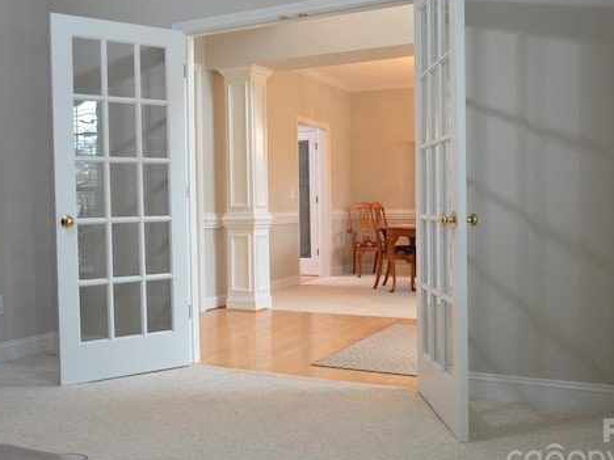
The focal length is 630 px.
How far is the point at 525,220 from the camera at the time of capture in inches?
117

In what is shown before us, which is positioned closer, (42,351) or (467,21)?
(467,21)

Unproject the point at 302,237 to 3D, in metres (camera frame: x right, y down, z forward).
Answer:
(-0.07, 0.12, 9.66)

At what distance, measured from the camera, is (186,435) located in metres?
2.64

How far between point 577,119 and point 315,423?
1822 millimetres

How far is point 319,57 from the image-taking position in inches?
232

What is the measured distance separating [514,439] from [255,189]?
4024mm

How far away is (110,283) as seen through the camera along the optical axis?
3615 millimetres

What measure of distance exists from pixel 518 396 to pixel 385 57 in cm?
373

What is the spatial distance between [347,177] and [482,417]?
6.76 m

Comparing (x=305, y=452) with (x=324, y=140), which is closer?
(x=305, y=452)

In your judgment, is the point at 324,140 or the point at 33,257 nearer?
the point at 33,257

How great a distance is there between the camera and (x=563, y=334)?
294cm

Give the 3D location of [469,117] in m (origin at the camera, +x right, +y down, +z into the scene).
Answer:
(0.80, -0.55, 3.06)

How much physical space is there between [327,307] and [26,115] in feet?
10.4

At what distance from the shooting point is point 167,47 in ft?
12.3

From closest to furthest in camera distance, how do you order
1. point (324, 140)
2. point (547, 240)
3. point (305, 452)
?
point (305, 452) < point (547, 240) < point (324, 140)

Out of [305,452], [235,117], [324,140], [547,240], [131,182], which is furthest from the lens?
[324,140]

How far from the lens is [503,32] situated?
2976mm

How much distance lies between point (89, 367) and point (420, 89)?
2332 millimetres

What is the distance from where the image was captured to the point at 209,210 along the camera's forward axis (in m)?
6.27

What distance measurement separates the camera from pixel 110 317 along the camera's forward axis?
3.61 meters

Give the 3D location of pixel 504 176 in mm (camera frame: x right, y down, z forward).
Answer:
(949, -259, 3000)
